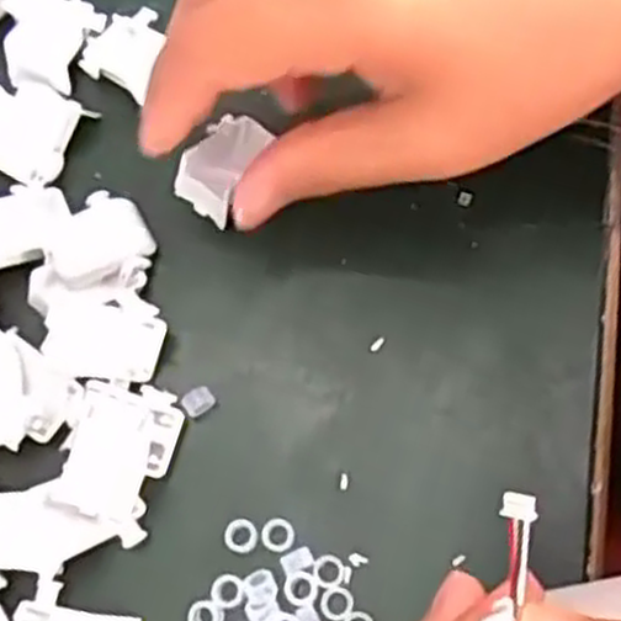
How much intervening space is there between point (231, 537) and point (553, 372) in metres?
0.103

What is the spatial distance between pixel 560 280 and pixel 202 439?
0.116 metres

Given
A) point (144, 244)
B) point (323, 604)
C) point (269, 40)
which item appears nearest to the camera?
point (269, 40)

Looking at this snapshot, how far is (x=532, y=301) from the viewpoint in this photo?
11.28 inches

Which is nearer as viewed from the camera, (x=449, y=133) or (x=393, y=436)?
(x=449, y=133)

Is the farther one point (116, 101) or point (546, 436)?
point (116, 101)

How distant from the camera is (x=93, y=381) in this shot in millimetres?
279

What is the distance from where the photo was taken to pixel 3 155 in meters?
0.313

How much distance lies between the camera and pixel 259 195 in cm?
26.5

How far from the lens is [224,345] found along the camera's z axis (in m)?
0.292

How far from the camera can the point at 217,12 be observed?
0.756 ft

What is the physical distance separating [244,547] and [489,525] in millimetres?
68

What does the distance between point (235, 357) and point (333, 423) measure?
0.036 meters

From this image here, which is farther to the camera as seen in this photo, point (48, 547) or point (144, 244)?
point (144, 244)

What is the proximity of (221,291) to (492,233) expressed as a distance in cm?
8.5

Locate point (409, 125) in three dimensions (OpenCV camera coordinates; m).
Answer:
(0.025, -0.046, 0.239)

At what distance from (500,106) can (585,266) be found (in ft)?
0.246

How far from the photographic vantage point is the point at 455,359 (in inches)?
11.14

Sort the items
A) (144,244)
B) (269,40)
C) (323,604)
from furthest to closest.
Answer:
(144,244) > (323,604) > (269,40)

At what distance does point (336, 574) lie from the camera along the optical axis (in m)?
0.265

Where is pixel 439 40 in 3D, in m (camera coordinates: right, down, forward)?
(0.029, -0.062, 0.218)

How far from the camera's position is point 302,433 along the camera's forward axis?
28.1 centimetres

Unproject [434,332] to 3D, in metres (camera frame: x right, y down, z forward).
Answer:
(0.037, 0.006, 0.286)
